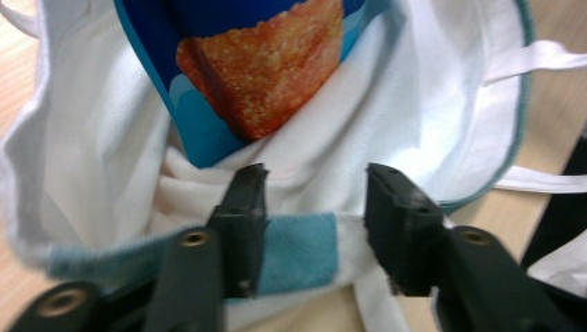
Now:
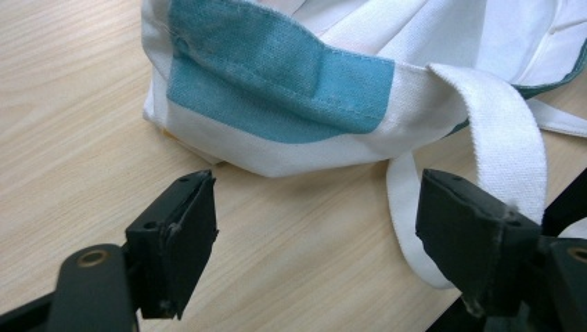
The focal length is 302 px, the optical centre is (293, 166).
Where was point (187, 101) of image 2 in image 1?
hidden
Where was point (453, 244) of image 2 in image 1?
on the gripper
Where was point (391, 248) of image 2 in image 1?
out of view
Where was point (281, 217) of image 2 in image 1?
out of view
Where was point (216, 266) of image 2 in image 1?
out of view
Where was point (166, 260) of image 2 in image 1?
on the gripper
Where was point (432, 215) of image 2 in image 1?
on the gripper
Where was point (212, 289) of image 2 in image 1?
out of view
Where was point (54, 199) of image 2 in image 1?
out of view
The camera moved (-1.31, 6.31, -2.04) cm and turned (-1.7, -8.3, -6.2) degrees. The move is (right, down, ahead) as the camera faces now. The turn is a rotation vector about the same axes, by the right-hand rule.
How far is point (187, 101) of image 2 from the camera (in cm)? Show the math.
Same point in image 1: hidden, so can't triangulate
Depth ≈ 12.9 cm
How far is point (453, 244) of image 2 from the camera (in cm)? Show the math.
Same point in image 1: it moves with the camera, so can't triangulate
Depth ≈ 8.2 cm
